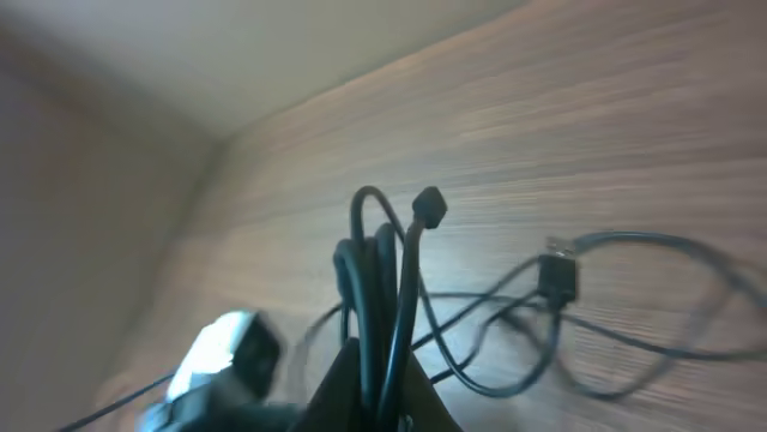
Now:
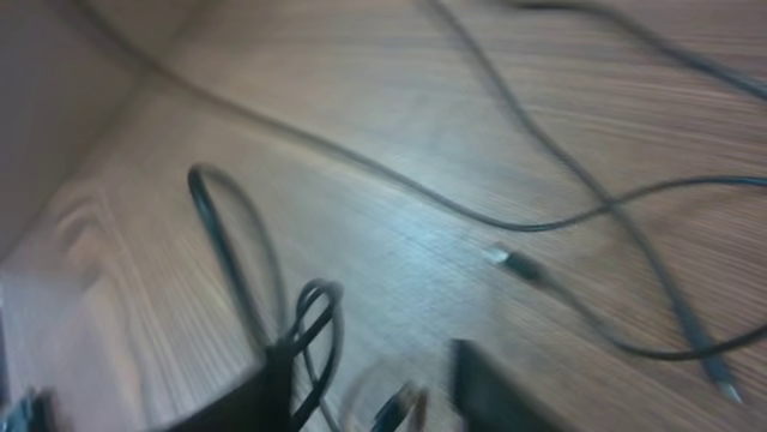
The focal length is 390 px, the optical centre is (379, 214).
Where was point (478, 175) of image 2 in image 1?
hidden
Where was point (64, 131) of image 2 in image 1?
[93, 342]
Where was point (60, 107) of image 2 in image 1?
[89, 323]
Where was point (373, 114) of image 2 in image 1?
[309, 263]
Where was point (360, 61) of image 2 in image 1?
[295, 227]
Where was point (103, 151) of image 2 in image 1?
[127, 349]
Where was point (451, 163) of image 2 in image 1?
hidden
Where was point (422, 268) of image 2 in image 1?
hidden
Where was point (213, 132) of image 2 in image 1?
[208, 307]
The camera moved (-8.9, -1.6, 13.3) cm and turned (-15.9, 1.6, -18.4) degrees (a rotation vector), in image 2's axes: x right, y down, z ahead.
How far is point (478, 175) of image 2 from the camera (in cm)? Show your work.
Match in image 1: hidden, so can't triangulate
Depth ≈ 26.7 cm
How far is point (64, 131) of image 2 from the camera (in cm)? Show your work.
Match in image 1: (93, 342)
Lens distortion: small
With the camera's turn undone = (93, 342) rotated by (15.9, -1.6, 18.4) degrees = (73, 136)
Disparity in x = 73 - 64 = 9 px, too small to triangulate
Depth ≈ 65.9 cm
